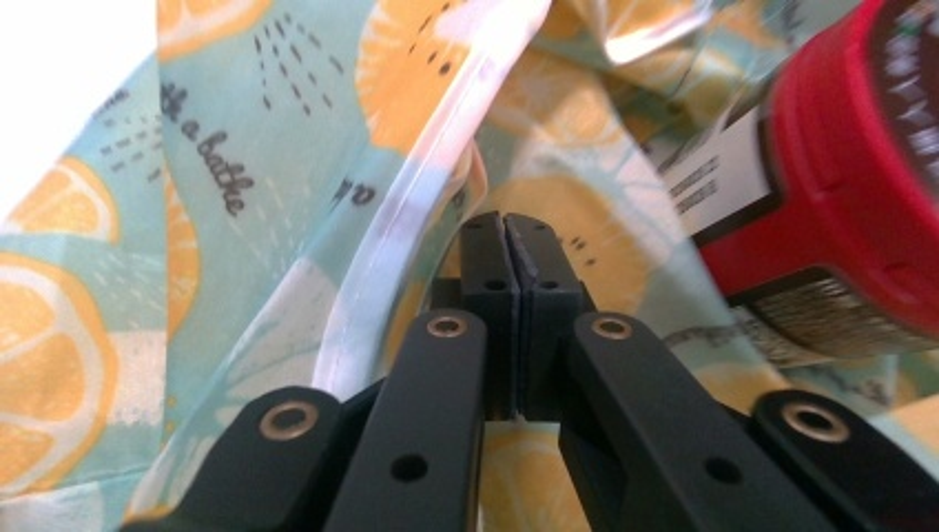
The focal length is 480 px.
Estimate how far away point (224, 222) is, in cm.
8.0
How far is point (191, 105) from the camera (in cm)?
8.4
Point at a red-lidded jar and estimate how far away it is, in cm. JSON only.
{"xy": [807, 185], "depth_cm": 8.0}
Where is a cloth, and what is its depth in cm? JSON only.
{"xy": [226, 238], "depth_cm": 8.0}
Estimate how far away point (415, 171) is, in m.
0.063
